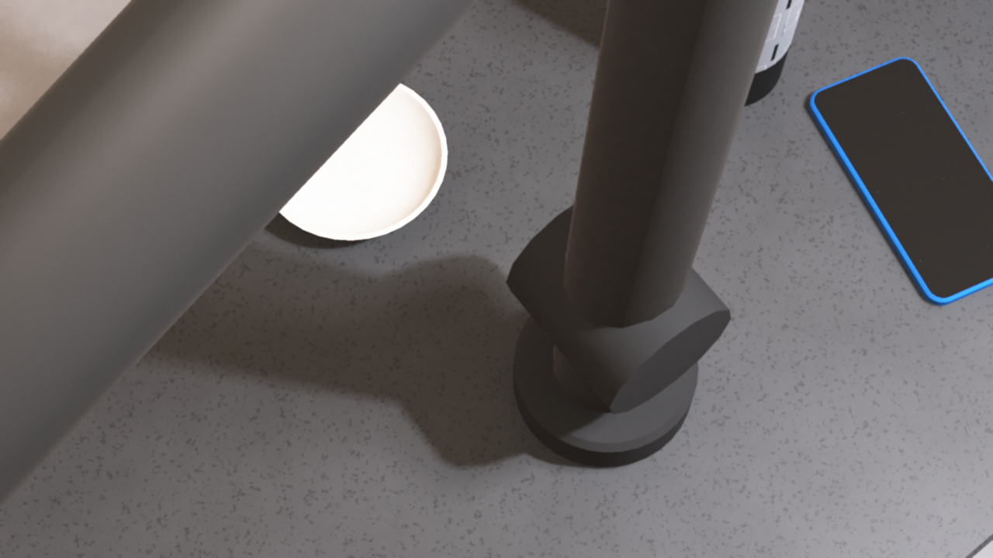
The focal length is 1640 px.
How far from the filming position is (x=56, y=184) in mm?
380

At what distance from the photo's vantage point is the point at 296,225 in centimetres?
97.9

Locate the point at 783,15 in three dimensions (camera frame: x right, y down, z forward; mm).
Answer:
(167, -153, 953)

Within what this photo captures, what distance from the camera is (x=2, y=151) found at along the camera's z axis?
39.1cm

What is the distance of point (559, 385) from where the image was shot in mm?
924

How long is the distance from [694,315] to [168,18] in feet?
1.531

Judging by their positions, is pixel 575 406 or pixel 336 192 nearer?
pixel 575 406

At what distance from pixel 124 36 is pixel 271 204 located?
53 millimetres

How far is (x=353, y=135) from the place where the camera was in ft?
3.365

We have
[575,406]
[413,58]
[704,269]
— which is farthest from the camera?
[704,269]

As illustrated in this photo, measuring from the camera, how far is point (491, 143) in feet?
3.374

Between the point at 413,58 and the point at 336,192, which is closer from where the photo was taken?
the point at 413,58

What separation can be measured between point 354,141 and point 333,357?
144mm

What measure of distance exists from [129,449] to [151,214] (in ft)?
1.928

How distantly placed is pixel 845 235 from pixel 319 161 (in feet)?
2.133

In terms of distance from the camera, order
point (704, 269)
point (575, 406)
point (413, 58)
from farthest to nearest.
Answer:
point (704, 269) > point (575, 406) > point (413, 58)

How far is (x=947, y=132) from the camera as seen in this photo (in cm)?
102.4

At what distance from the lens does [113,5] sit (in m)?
2.134

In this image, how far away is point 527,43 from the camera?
1.059 metres

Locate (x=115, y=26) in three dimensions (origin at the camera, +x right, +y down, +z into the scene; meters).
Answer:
(-0.091, -0.060, 0.392)

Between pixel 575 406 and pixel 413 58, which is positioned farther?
pixel 575 406

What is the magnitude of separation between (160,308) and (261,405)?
1.850ft

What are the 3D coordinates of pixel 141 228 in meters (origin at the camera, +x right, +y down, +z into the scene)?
(-0.083, -0.012, 0.382)
